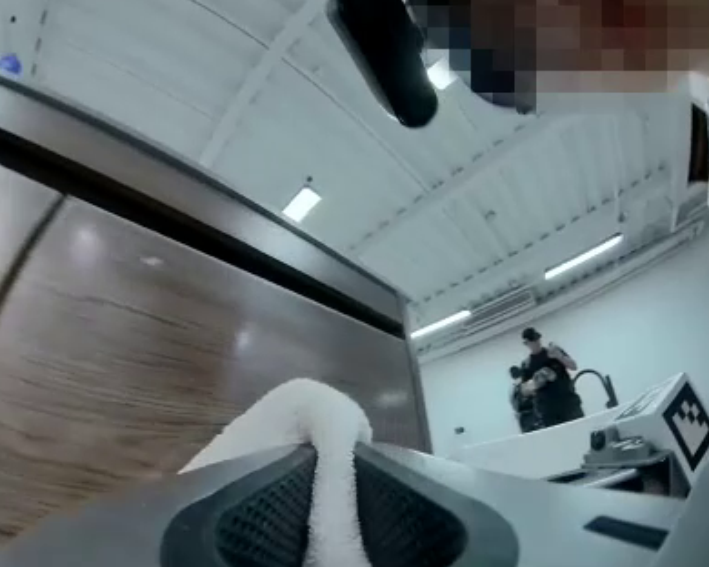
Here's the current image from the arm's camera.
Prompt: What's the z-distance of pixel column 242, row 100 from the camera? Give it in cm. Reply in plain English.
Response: Estimated at 186.9 cm.

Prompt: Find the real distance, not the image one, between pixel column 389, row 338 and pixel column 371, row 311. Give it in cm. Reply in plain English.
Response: Approximately 3.8 cm.

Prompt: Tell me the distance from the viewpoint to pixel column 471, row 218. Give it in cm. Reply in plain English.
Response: About 325.1 cm from the camera.

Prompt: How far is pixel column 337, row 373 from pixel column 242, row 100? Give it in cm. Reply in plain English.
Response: About 238.6 cm, straight-line.

